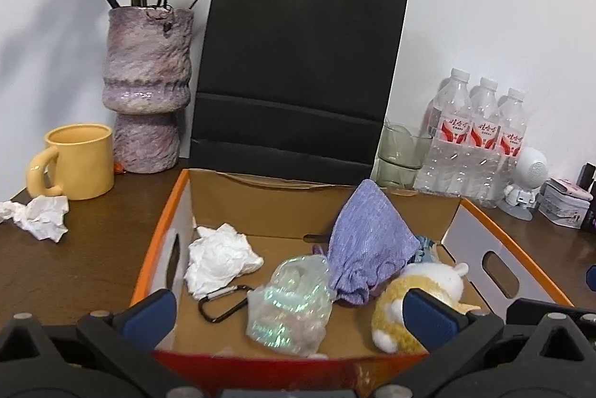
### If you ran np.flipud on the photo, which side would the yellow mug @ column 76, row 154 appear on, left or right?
Left

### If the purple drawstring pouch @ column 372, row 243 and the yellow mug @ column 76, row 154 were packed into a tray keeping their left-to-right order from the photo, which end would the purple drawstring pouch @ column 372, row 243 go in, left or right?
Right

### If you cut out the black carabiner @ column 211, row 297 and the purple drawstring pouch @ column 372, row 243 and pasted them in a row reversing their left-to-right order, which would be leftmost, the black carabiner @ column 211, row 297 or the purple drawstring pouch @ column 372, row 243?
The purple drawstring pouch

